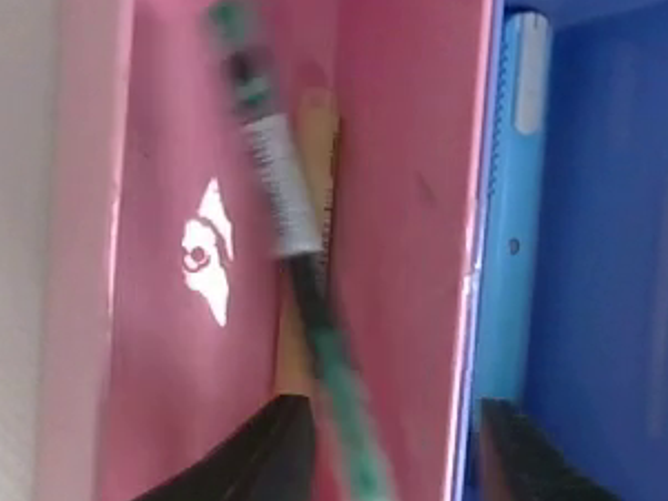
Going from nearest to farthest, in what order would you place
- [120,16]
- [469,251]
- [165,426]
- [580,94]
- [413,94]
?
[120,16]
[469,251]
[413,94]
[165,426]
[580,94]

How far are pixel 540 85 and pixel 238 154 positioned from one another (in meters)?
0.093

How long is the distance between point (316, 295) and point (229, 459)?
0.110 m

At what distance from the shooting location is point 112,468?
0.217 metres

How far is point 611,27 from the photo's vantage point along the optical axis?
25.0 cm

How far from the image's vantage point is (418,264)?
0.194m

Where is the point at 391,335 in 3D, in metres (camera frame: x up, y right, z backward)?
(-0.020, 0.014, -0.202)

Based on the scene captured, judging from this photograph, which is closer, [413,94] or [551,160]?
[413,94]

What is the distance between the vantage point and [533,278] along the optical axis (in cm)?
26.7

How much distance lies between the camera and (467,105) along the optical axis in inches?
7.18

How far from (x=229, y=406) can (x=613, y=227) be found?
4.64 inches

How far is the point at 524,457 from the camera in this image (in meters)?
0.106

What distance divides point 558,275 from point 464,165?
0.094m

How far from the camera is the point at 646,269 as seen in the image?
0.229m

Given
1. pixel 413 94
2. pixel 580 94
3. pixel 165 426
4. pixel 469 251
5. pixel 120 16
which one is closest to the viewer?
pixel 120 16

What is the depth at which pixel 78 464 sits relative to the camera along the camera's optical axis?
162 millimetres

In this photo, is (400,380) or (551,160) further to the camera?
(551,160)

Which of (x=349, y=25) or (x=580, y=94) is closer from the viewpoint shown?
(x=349, y=25)

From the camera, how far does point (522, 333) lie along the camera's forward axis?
266 millimetres

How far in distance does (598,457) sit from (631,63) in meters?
0.113

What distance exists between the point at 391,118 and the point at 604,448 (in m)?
0.111

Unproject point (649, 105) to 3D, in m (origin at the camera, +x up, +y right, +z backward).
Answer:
(0.040, 0.087, -0.234)

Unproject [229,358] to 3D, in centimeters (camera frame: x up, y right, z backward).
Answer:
(-2.8, -2.7, -22.9)
